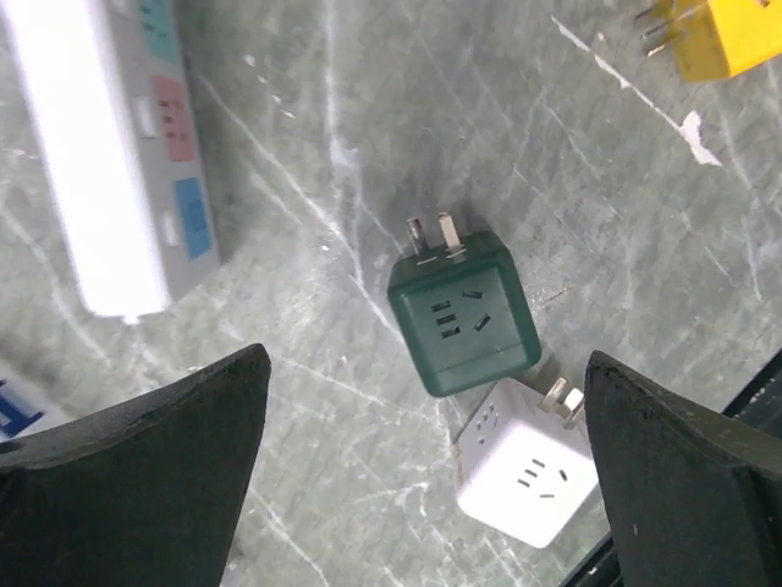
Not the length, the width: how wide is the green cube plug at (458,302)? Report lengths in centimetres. About 5.6 centimetres.
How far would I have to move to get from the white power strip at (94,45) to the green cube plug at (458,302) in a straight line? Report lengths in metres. The distance is about 0.160 metres.
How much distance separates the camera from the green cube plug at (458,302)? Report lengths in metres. Approximately 0.227 metres.
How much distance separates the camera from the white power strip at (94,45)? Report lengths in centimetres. 17.6 centimetres.
